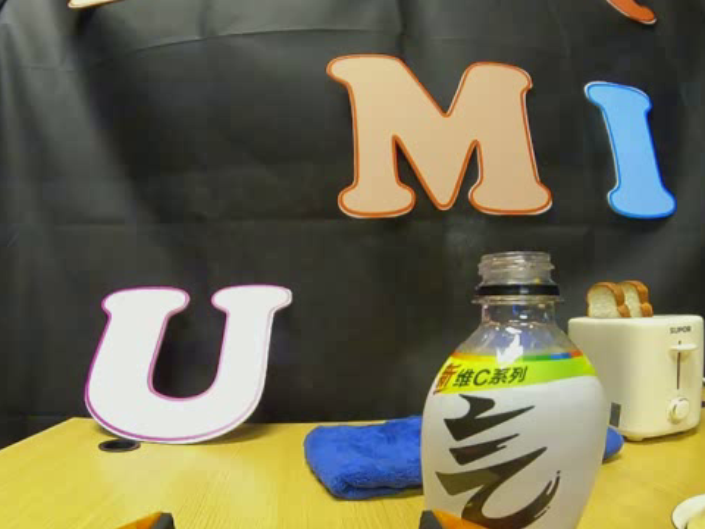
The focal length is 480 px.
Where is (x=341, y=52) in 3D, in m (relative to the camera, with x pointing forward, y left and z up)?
(0.757, 0.009, 0.428)

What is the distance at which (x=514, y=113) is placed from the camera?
78.0cm

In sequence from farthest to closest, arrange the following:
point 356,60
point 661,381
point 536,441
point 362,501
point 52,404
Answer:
point 356,60
point 52,404
point 661,381
point 362,501
point 536,441

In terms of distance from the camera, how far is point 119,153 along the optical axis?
68.0 cm

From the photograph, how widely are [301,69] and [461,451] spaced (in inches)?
30.22

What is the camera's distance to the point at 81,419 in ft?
1.956

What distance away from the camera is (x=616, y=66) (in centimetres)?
84.0

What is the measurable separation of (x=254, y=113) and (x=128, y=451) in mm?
596

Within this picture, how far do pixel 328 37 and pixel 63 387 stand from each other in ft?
2.652

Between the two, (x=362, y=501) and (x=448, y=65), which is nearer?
(x=362, y=501)

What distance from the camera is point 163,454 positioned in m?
0.459

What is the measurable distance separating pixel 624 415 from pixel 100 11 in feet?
3.795

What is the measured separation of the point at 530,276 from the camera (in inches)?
5.59

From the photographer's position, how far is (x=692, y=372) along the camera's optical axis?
452 millimetres

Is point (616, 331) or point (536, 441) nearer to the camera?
point (536, 441)

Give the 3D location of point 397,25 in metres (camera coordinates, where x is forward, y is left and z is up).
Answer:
(0.782, -0.097, 0.512)

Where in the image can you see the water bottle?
(513, 438)

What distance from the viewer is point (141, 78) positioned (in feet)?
2.309
